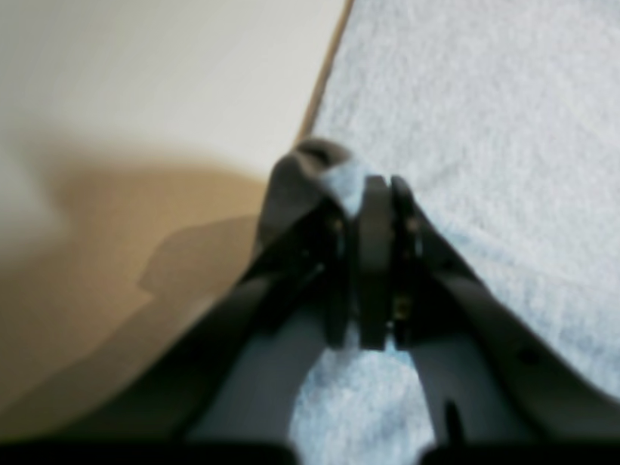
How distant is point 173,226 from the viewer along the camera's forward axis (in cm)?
14.4

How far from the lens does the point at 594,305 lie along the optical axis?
0.17m

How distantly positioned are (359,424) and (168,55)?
0.497 ft

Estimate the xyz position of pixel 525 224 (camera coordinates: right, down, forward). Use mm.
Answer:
(99, -4, 177)

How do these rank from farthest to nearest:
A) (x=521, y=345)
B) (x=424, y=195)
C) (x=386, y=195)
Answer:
(x=424, y=195) > (x=386, y=195) > (x=521, y=345)

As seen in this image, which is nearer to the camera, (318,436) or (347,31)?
(318,436)

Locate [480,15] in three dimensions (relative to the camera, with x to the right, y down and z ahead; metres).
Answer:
(0.097, -0.124, 0.220)

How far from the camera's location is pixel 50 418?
0.12 meters

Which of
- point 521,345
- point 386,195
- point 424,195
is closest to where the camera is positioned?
point 521,345

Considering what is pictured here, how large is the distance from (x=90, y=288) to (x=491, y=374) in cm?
11.8

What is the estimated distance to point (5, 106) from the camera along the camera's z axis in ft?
0.47

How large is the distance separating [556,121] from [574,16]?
0.318 ft

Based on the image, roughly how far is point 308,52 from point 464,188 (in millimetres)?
92

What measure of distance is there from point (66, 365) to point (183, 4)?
0.14 m

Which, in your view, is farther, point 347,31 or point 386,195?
point 347,31

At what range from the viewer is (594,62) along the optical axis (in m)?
0.23

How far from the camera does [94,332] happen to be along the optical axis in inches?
5.08

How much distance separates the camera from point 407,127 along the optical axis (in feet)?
0.59

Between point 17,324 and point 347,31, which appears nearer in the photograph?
point 17,324

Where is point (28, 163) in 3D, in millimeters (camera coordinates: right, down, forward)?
(-87, -22, 140)

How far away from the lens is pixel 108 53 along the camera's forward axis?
159 millimetres

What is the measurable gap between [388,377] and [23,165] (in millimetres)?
136

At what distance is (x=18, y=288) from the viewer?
129mm
